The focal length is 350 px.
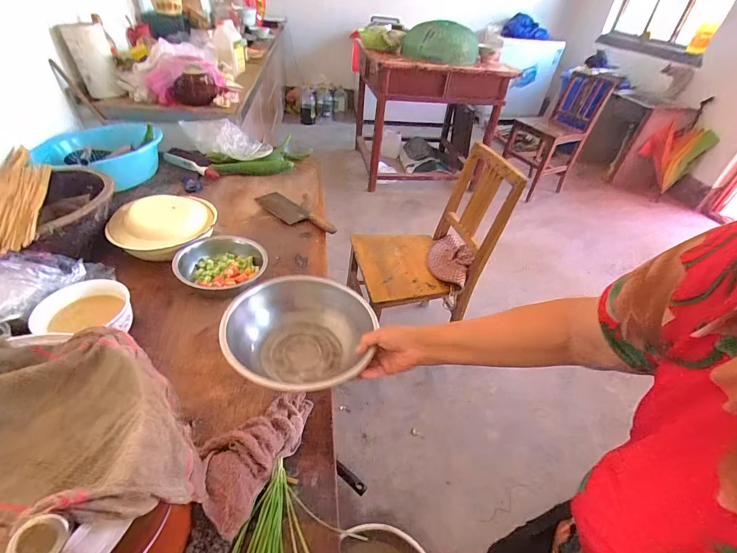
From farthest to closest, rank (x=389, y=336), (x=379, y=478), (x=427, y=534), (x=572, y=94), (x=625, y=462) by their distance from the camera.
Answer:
(x=572, y=94), (x=379, y=478), (x=427, y=534), (x=389, y=336), (x=625, y=462)

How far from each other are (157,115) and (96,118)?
0.674 feet

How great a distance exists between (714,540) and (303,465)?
502 mm

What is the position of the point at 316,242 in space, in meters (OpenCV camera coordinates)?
(-0.148, -0.098, 1.005)

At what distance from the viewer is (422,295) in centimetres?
119.4

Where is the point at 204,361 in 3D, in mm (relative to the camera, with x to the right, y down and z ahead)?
(-317, 165, 680)

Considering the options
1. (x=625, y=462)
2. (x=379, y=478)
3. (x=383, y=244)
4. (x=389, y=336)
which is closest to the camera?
(x=625, y=462)

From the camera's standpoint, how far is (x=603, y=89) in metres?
2.224

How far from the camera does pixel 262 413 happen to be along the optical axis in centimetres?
60.3

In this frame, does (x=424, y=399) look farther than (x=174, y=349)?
Yes

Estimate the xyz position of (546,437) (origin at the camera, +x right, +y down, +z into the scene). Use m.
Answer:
(0.632, 0.570, 1.245)

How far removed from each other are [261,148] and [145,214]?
0.668m

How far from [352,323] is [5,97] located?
1.551 metres

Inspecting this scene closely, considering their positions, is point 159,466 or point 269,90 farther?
point 269,90

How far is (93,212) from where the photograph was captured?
81.8cm

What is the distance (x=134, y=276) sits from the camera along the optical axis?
0.791 metres

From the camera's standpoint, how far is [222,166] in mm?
1290

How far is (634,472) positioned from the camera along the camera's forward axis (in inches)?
9.40

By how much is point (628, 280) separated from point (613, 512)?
0.572 ft

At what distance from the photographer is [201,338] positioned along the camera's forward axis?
2.387 ft

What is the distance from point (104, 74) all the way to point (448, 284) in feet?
4.989

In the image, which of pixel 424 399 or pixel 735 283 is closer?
pixel 735 283

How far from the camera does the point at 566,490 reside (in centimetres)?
109.4
